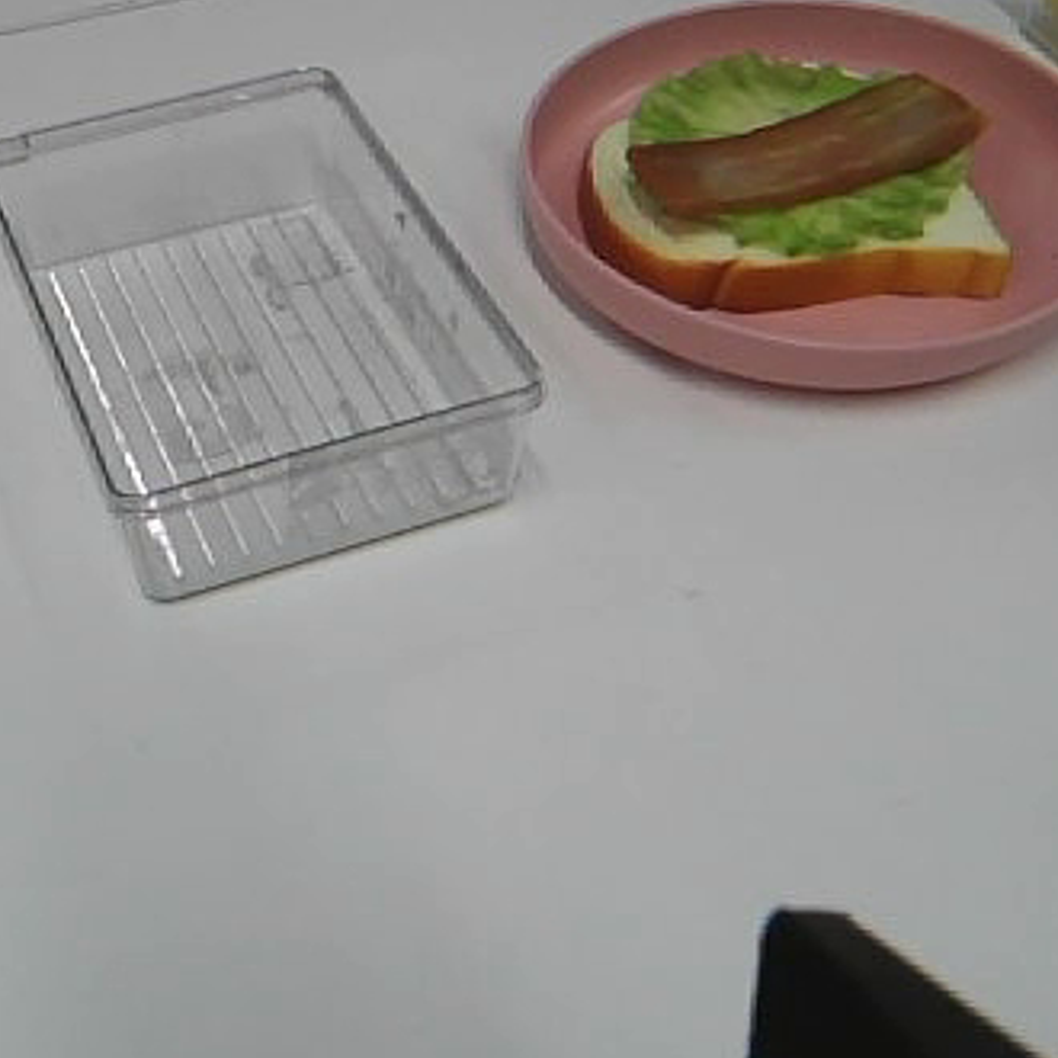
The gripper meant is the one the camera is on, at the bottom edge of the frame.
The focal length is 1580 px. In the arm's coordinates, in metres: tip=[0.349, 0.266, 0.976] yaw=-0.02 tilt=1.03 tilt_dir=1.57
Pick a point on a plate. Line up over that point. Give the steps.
Plate: at (819, 344)
Spot straight below the gripper: below the picture
Offset right in the picture ≈ 0.155 m
Offset up in the picture ≈ 0.328 m
Picture right, in the arm's axes = (cos(yaw), sin(yaw)) = (cos(-0.02), sin(-0.02)) = (1.000, -0.020)
Picture up, in the arm's axes = (-sin(yaw), cos(yaw)) = (0.020, 1.000)
Move = offset right × picture right + offset up × picture up = 0.155 × (1.000, -0.020) + 0.328 × (0.020, 1.000) = (0.162, 0.325) m
Goal = tip + move = (0.349, 0.266) + (0.162, 0.325) = (0.511, 0.591) m
Length of the move = √(0.162² + 0.325²) = 0.363 m
Already lined up (within 0.02 m)? 0.363 ≥ 0.02, so no
